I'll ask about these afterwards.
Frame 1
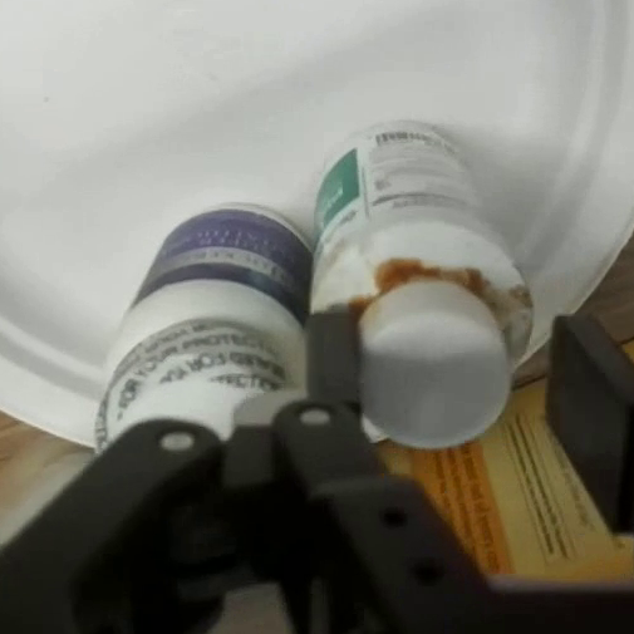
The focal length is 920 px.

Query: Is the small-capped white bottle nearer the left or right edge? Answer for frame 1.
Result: right
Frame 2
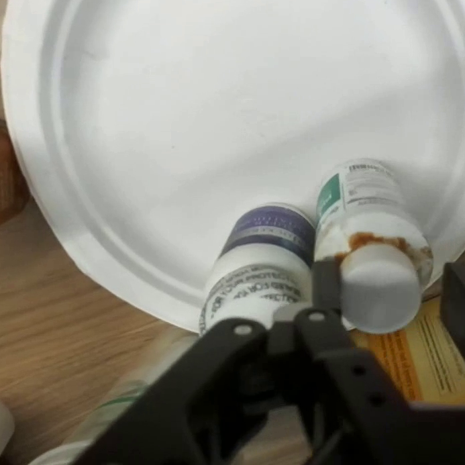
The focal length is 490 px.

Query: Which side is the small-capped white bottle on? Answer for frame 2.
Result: right
